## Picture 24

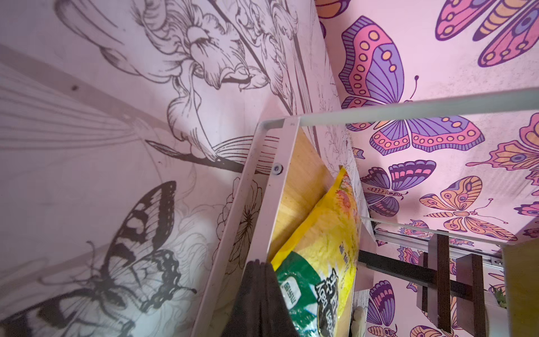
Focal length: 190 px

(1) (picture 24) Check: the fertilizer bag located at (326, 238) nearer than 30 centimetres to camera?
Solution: yes
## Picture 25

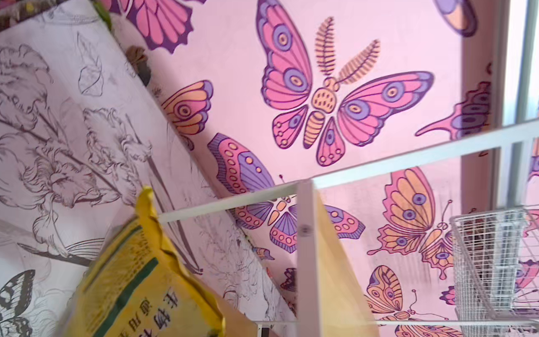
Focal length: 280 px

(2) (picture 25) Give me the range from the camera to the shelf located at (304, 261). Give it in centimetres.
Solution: About 15 centimetres from the camera.
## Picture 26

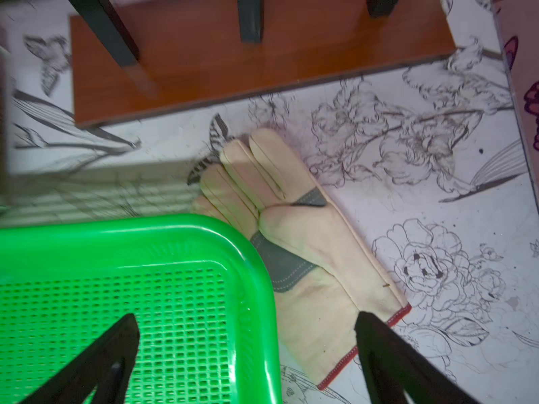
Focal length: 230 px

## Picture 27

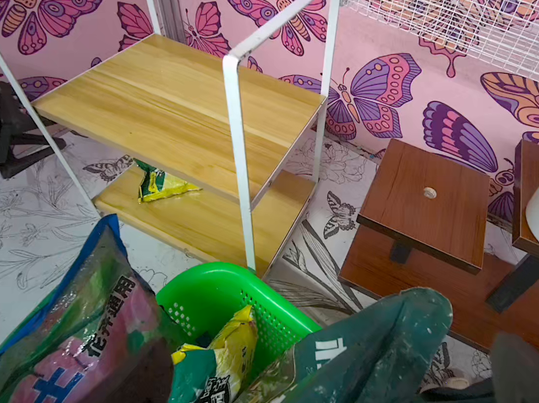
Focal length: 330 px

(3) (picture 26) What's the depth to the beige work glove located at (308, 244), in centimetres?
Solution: About 25 centimetres from the camera.
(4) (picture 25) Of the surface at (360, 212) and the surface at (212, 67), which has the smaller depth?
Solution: The surface at (212, 67) sits closer.
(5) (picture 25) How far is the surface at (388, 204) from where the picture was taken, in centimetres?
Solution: Looks like 51 centimetres.
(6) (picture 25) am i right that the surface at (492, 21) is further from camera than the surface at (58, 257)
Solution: yes
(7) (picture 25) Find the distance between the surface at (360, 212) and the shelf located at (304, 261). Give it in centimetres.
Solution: roughly 40 centimetres
